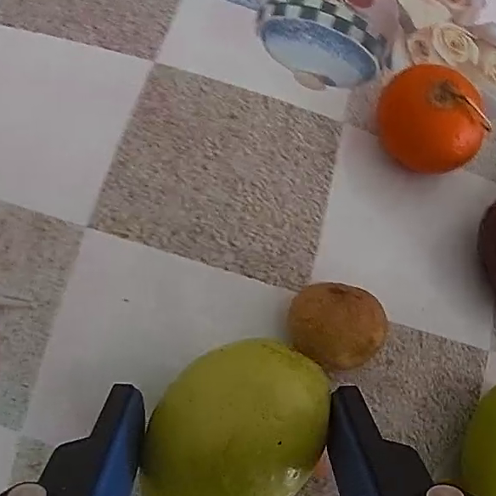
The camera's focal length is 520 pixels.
Operator: Which one is farther, camera-wise: the green fruit @ x=236, y=434 or the brown fruit @ x=335, y=323?
Robot: The brown fruit.
Operator: Quick check: width of the brown fruit @ x=335, y=323 in cm?
Robot: Approximately 2.7 centimeters.
Operator: Report the point-to-point distance between the brown fruit @ x=335, y=323 and the green fruit @ x=236, y=434. (Unit: cm)
Robot: Approximately 4.6 centimeters.
